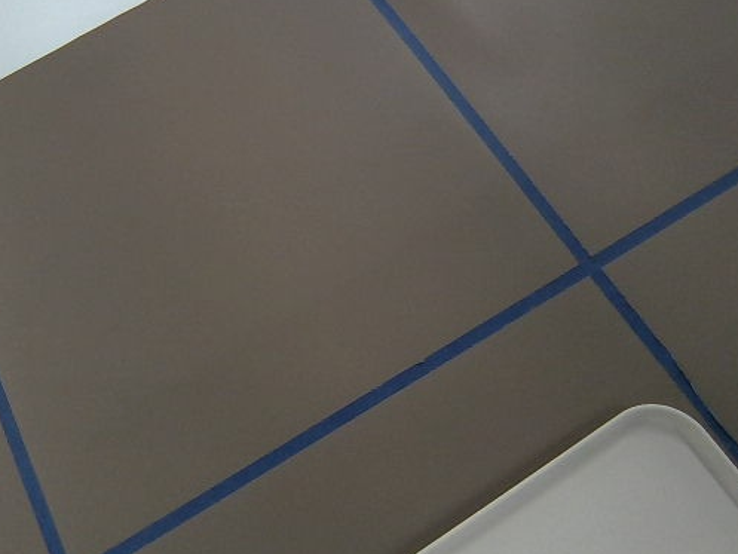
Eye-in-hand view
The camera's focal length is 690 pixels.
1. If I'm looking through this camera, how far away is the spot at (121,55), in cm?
Approximately 57.4 centimeters.
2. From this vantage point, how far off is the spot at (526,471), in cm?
Approximately 43.9 centimeters.
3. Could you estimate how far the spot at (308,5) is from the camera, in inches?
Approximately 22.7 inches.
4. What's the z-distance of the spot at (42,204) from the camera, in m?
Approximately 0.533 meters.
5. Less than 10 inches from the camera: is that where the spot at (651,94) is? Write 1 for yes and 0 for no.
0
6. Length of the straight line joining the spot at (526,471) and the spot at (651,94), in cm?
Approximately 29.2 centimeters.
